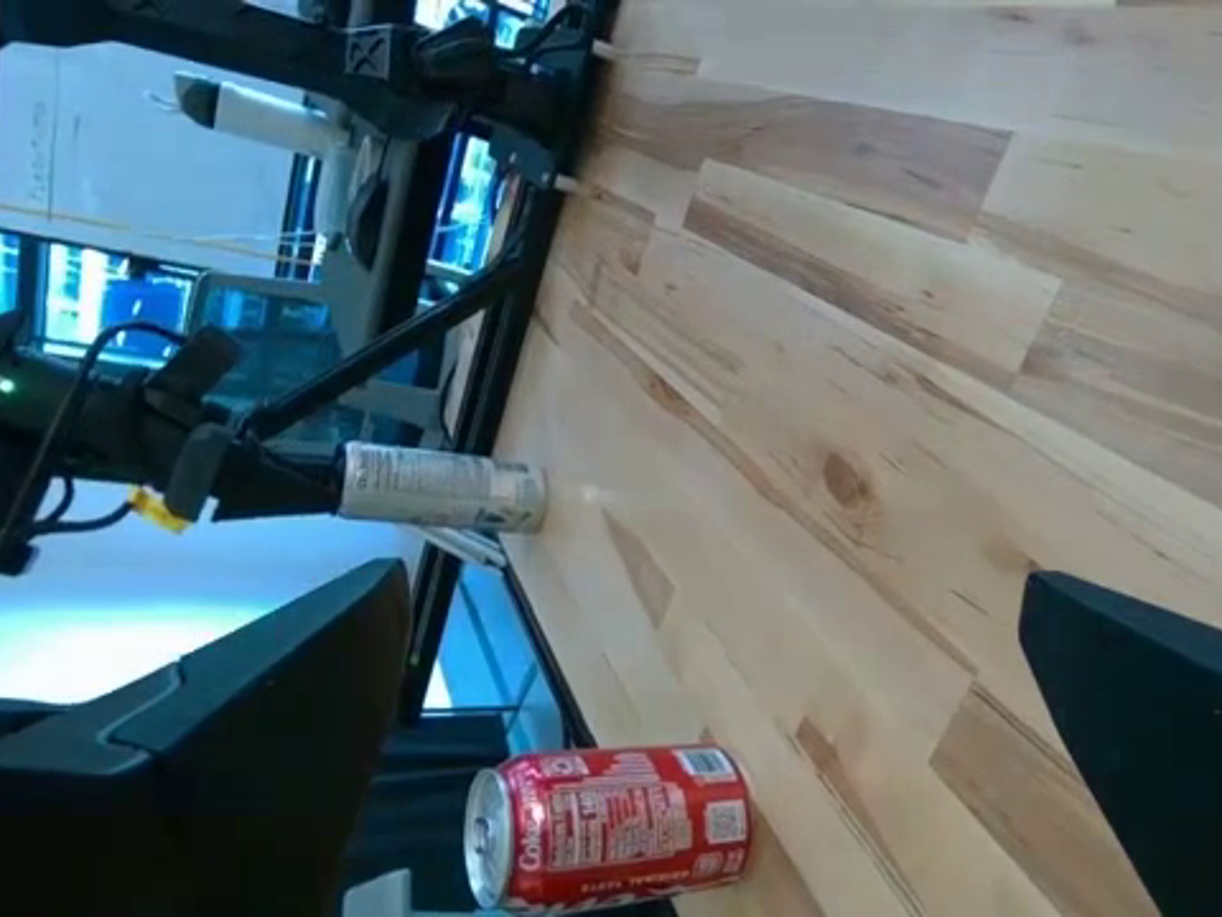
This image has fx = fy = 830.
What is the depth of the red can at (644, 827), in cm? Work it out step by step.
Physical span ≈ 12.7 cm
Endpoints: (470, 838), (750, 821)
Span in the image = sqrt((750 - 470)^2 + (838 - 821)^2) = 281 px
Distance from the camera = focal length * physical span / span in the image = 830 * 12.7 / 281 = 37.5 cm
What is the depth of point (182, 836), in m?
0.06
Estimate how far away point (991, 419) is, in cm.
30.2
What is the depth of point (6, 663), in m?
2.75
